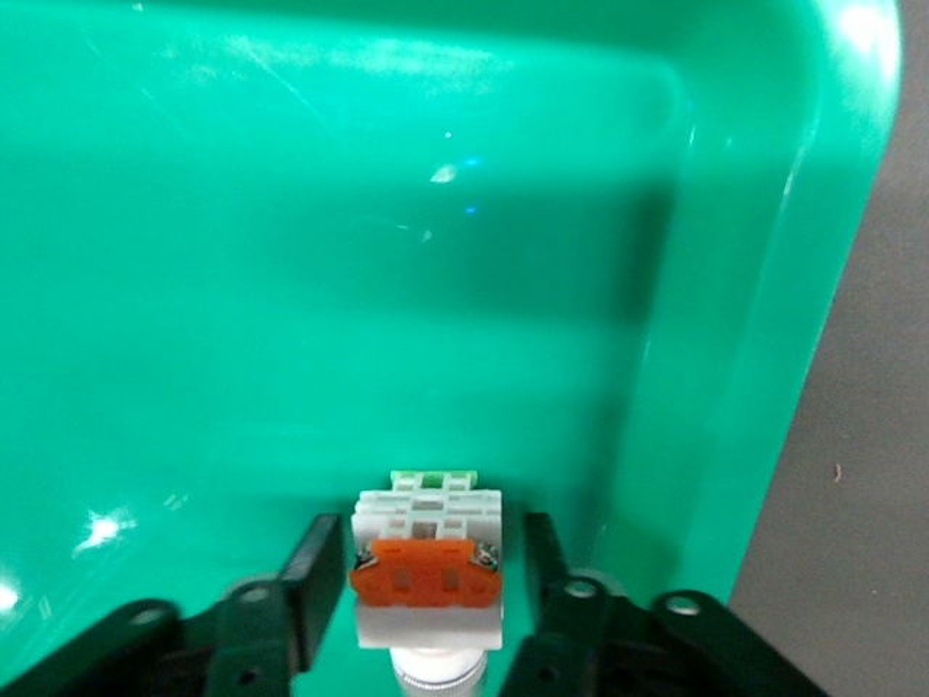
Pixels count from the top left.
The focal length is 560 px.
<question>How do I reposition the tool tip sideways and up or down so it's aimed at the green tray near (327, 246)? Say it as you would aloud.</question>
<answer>two centimetres left; nine centimetres up</answer>
